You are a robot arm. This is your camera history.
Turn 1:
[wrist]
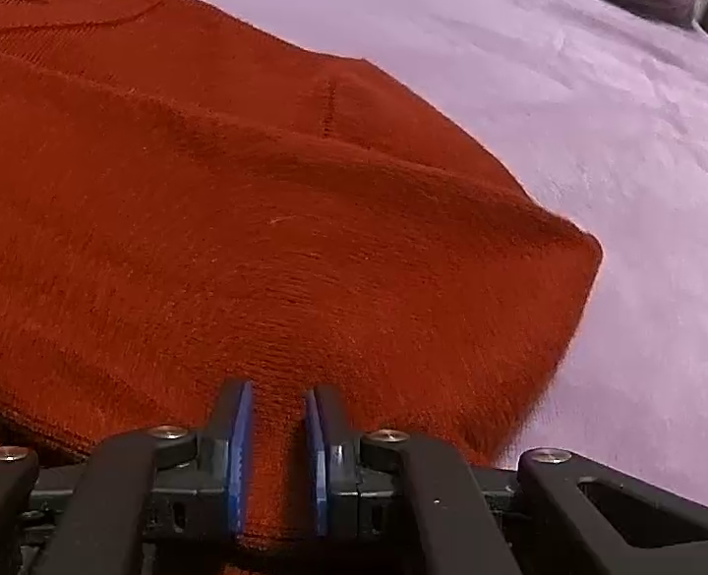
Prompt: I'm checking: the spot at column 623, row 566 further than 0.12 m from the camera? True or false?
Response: False

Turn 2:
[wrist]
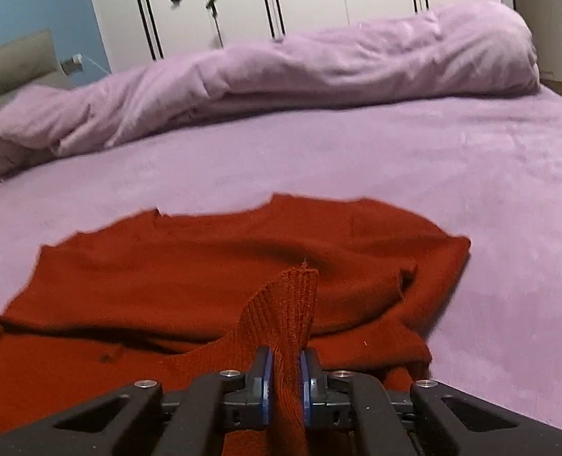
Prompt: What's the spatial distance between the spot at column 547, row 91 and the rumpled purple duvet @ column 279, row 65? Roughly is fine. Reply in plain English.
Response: roughly 0.62 m

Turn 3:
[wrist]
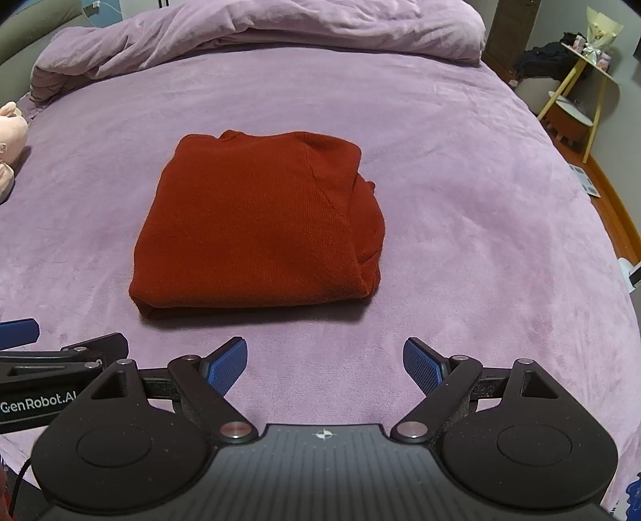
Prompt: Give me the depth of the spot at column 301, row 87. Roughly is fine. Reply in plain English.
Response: Close to 0.50 m.

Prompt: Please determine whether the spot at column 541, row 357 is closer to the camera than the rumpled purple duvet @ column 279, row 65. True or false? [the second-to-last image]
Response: True

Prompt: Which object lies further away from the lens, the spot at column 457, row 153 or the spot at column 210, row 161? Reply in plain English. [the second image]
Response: The spot at column 210, row 161 is more distant.

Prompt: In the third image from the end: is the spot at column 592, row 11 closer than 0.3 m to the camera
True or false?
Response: False

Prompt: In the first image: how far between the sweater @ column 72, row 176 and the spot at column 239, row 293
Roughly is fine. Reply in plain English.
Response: It comes to 0.06 m.

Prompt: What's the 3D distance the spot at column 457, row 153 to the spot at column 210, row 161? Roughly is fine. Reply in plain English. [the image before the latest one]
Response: Around 0.39 m, point to point.

